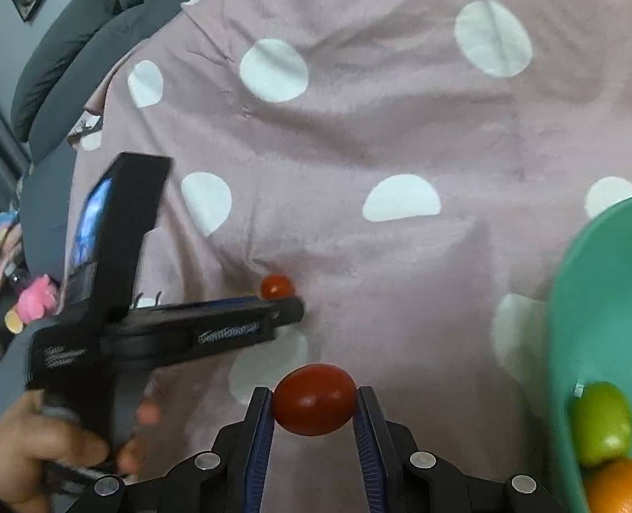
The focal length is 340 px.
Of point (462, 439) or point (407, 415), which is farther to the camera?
point (407, 415)

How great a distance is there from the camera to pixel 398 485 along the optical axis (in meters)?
0.066

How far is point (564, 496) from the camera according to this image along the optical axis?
0.177 feet

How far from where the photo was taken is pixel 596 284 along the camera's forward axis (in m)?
0.118

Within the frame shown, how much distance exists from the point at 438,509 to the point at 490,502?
0.060ft

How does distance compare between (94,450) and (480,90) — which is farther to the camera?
(480,90)

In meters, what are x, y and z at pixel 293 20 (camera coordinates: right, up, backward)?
(-0.020, 0.225, -0.265)

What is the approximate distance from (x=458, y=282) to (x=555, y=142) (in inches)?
7.11

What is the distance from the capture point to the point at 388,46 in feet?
0.824

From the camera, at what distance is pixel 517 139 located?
25.2 centimetres

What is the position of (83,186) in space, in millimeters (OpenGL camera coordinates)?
(-368, 127, -449)

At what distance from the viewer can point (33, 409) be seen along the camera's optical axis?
113mm

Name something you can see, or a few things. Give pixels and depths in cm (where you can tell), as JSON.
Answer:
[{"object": "red tomato", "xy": [314, 400], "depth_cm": 10.5}, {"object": "pink bedspread", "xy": [399, 124], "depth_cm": 28.3}, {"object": "green bowl", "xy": [609, 284]}]

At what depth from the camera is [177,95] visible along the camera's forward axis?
347 mm

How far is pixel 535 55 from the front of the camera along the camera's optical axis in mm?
212

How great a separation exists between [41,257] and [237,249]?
2.179ft

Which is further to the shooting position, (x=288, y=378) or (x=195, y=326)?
(x=195, y=326)

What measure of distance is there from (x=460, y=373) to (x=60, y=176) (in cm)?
77.8
